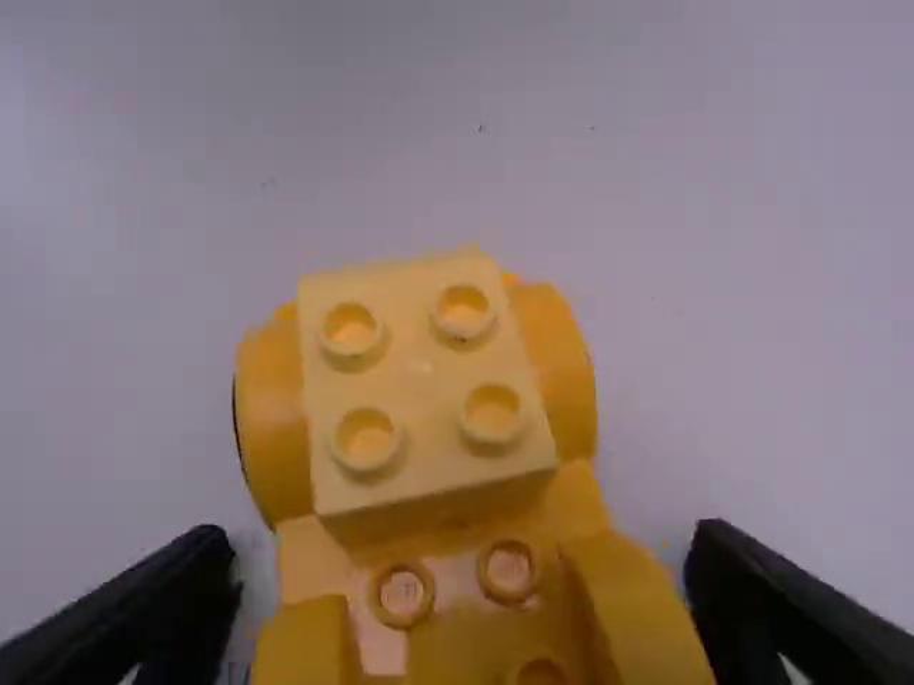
Query: how far r the fingers from the lighter yellow block at column 422, row 377
Answer in mm. A rough figure will do. Return JSON.
Result: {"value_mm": 37}
